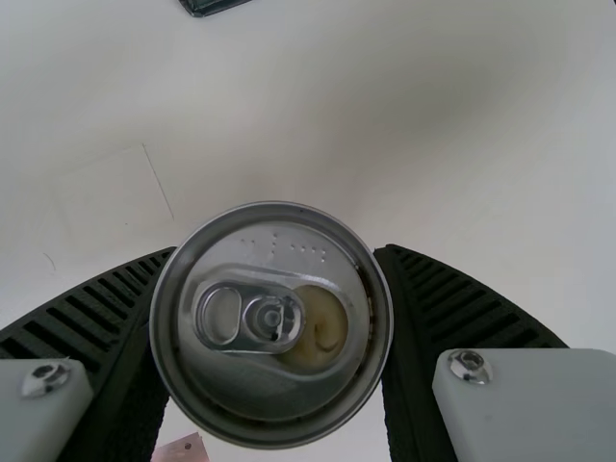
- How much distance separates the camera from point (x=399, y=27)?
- 24.5 centimeters
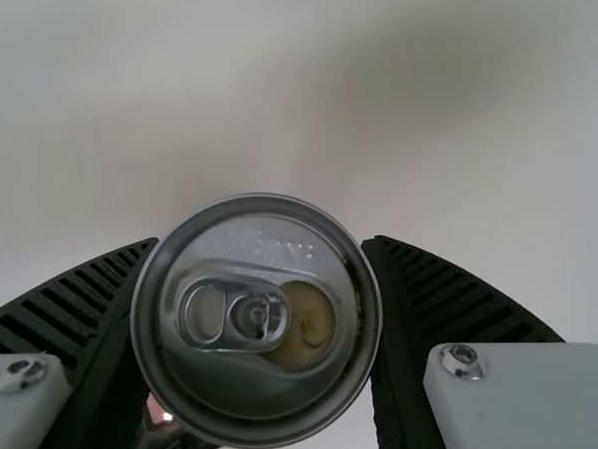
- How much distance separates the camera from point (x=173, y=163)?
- 24.6 centimeters
